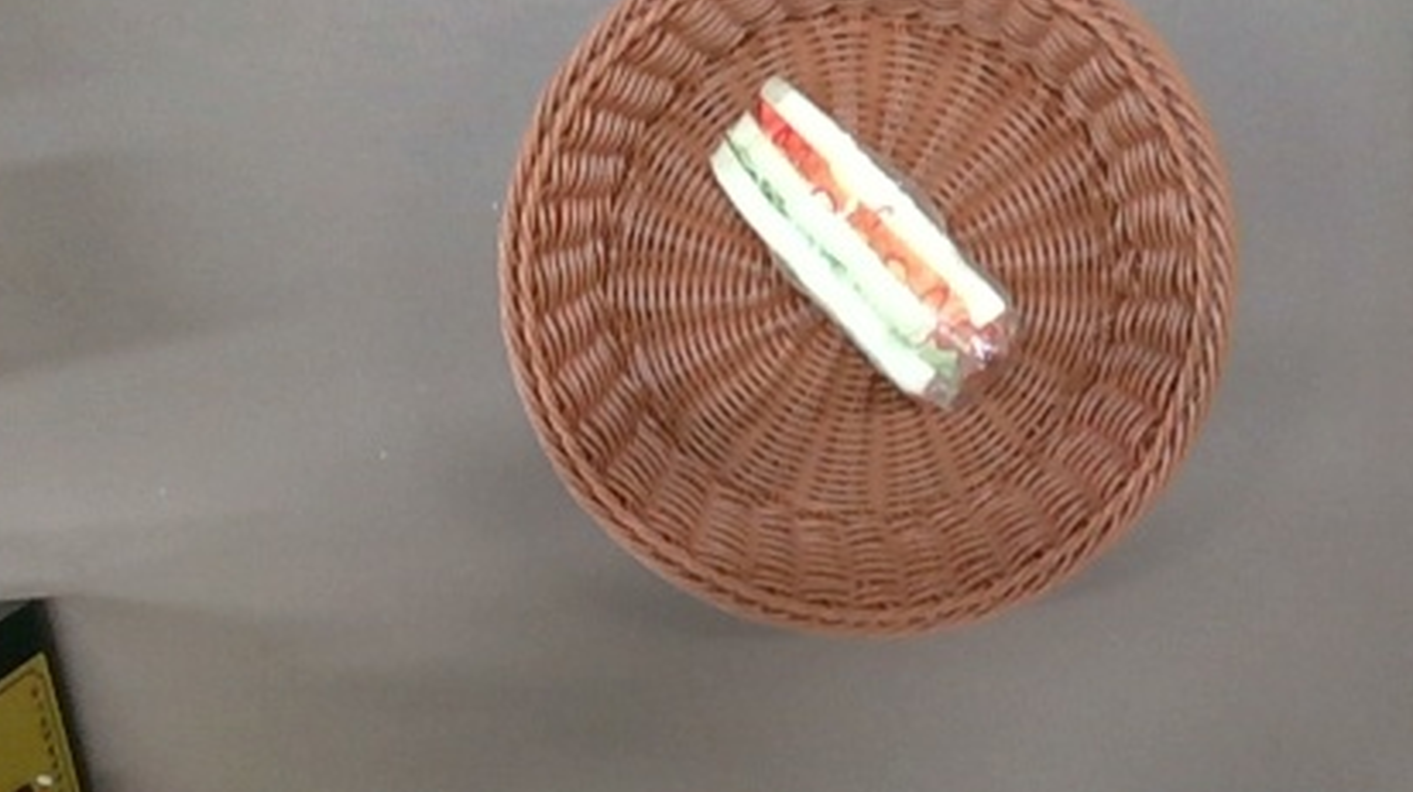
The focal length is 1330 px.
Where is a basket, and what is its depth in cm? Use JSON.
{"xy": [629, 444], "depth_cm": 57.4}
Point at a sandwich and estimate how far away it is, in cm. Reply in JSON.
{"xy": [859, 245], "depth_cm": 48.8}
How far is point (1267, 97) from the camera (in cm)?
56.7
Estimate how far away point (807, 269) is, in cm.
49.8
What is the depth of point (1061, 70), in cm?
54.0
